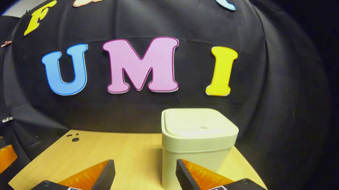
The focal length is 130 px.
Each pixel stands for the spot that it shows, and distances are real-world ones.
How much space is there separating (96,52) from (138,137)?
1.968 feet

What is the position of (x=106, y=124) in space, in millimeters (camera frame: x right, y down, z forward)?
(-386, 204, 682)

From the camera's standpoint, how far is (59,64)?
455 millimetres

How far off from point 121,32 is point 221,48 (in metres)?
0.48

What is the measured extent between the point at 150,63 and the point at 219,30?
421mm

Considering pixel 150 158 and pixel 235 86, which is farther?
pixel 235 86

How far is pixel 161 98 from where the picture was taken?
0.64m

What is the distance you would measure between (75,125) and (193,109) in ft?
2.54

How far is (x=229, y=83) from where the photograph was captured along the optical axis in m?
0.64

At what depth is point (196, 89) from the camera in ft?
2.10

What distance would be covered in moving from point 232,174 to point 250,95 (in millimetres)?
532

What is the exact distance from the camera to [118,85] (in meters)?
0.58

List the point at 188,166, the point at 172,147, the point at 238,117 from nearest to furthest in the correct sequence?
the point at 188,166
the point at 172,147
the point at 238,117

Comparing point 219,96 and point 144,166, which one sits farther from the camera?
point 219,96

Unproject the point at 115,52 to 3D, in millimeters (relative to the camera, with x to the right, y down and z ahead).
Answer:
(-233, -233, 512)

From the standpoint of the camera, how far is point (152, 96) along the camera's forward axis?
628 mm

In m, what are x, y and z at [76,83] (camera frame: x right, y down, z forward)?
(-0.467, -0.088, 0.518)

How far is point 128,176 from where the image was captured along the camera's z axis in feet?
1.25

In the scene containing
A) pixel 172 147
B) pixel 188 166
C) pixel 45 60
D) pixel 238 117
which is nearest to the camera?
pixel 188 166

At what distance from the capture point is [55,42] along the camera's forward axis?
1.304 ft

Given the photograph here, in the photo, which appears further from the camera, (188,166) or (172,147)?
(172,147)

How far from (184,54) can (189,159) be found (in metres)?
0.49

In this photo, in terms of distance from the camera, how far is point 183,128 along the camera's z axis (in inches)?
11.36
